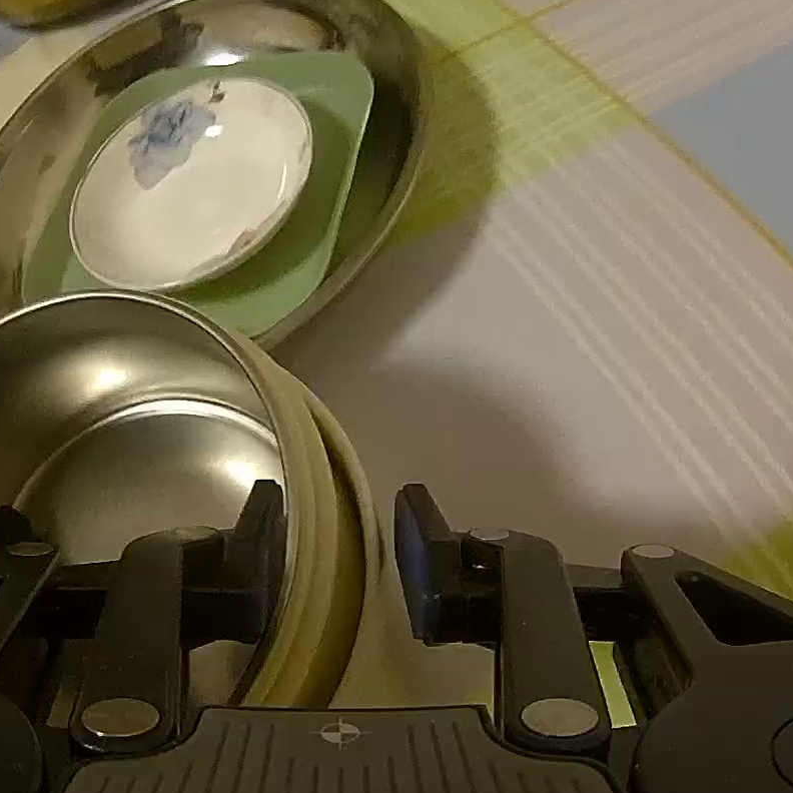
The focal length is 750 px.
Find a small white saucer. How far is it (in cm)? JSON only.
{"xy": [203, 173], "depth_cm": 30.6}
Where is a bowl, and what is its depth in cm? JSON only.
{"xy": [115, 418], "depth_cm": 17.4}
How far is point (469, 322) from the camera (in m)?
0.243
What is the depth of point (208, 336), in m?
0.142
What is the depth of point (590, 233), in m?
0.244
